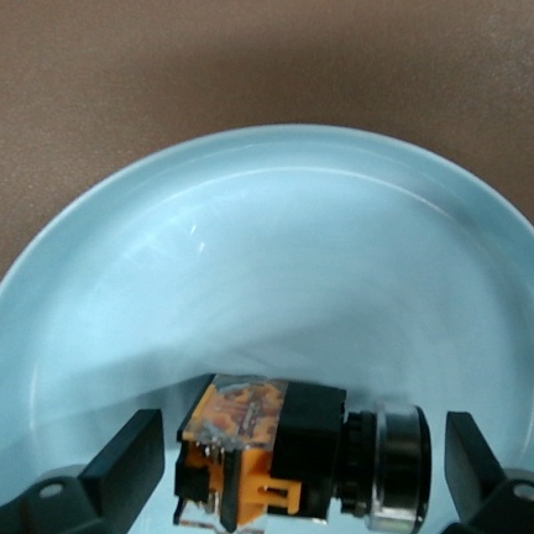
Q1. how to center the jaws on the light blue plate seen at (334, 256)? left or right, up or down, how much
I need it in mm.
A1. 10 mm to the right, 64 mm up

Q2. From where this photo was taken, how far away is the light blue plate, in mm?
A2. 141 mm

